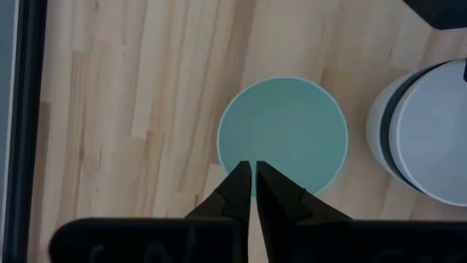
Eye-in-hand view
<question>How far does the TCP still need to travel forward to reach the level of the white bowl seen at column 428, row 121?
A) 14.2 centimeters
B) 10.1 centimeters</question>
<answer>A)</answer>
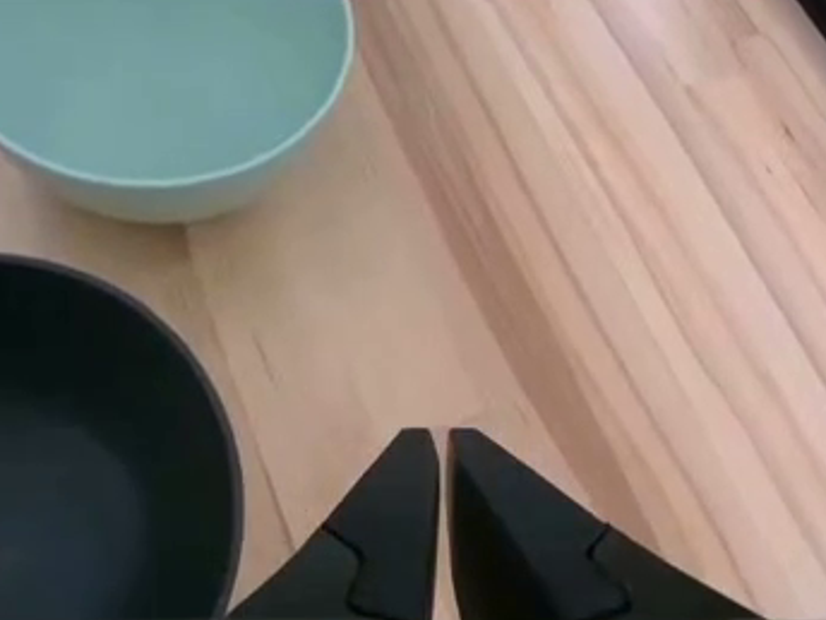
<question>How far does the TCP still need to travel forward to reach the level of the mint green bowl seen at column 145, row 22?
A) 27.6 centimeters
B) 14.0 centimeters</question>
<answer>A)</answer>
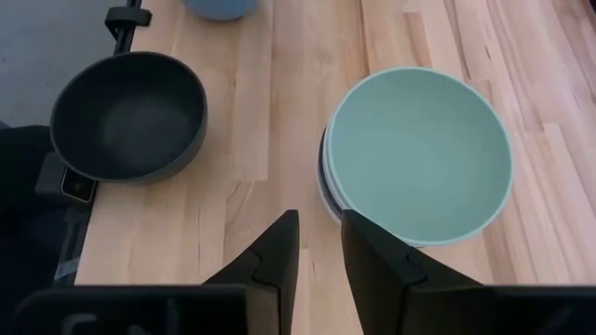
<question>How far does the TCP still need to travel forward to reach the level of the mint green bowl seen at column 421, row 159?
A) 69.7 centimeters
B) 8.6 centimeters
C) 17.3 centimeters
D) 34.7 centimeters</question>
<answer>C)</answer>
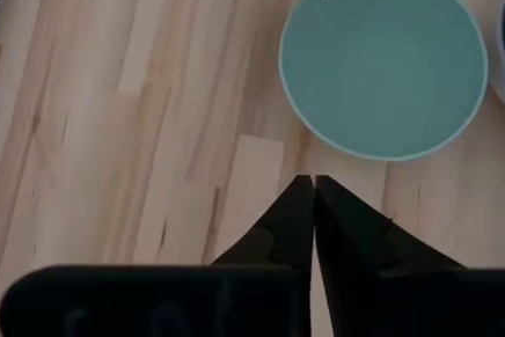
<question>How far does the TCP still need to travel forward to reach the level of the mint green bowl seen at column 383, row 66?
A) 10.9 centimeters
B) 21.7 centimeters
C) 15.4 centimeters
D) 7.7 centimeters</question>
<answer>B)</answer>
